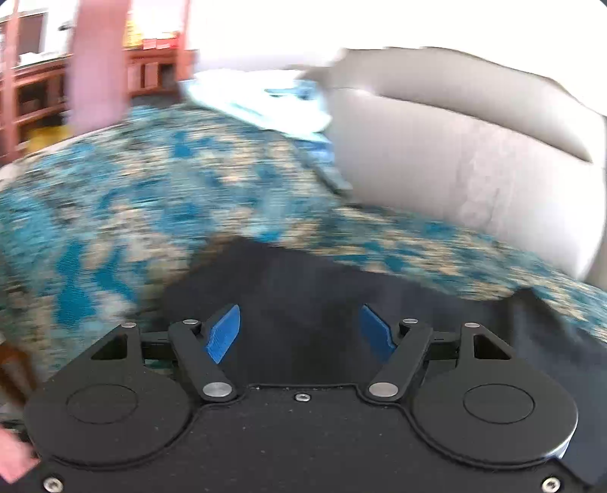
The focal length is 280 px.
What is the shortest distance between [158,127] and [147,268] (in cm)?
21.8

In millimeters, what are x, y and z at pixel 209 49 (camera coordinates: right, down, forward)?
(-359, -724, 863)

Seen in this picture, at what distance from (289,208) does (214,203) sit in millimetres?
137

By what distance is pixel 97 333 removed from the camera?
181 mm

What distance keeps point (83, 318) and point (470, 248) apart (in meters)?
0.540

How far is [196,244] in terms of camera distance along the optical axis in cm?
28.8

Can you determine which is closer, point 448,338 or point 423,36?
point 448,338

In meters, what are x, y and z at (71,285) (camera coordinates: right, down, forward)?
(-0.194, 0.040, 0.176)

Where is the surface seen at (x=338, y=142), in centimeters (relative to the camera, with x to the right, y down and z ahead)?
(7.5, -20.2, 56.7)

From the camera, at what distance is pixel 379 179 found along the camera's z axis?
0.537 meters

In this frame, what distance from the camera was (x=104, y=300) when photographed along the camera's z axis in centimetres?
19.5

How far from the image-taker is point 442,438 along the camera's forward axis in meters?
0.040

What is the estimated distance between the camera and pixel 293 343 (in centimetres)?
22.0

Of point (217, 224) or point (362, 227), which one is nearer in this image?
point (217, 224)

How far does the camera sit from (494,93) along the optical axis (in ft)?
1.399

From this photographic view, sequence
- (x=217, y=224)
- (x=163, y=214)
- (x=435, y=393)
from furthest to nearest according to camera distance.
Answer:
1. (x=217, y=224)
2. (x=163, y=214)
3. (x=435, y=393)

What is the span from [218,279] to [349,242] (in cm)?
20.9

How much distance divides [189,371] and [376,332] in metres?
0.075

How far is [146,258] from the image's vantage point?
9.48 inches

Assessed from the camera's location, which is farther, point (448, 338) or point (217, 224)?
point (217, 224)

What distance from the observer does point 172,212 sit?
277mm

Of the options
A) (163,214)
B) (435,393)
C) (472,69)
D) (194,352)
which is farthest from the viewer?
(472,69)

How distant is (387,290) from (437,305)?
0.054 m
